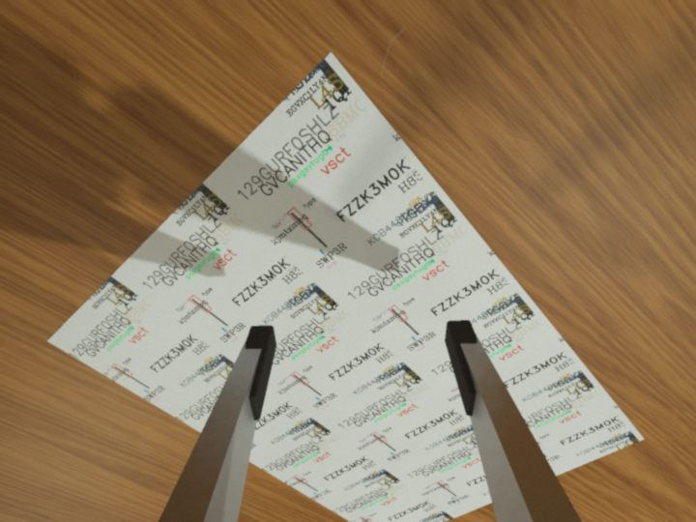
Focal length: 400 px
Tell me how to nudge the arm so it's aiming right at the point at column 105, row 144. Report lengths in m. Reply in plain English.
=> Move the gripper 0.104 m to the left and 0.069 m up.
Find: distance between gripper tips and the sheet of paper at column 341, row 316. Report lengths in m. Reply in plain English.
=> Close to 0.042 m.
Estimate how much forward motion is left before the fingertips draw level with the point at column 267, row 250. Report lengths in m. Reply in plain English.
=> Around 0.036 m forward.
to reach the point at column 673, row 220 the gripper should move how much each direction in its frame
Report lengths in m. Reply in plain English.
=> The move is 0.141 m to the right, 0.035 m up and 0.036 m forward.
How far left or right should I steer the arm to line up with the point at column 267, row 250 (m)? Reply in plain English.
=> Best guess: 0.043 m to the left.
Identify whether the end effector should move up or down in the wrist image to point at the point at column 267, row 250. Reply in plain English.
=> That's a move up.
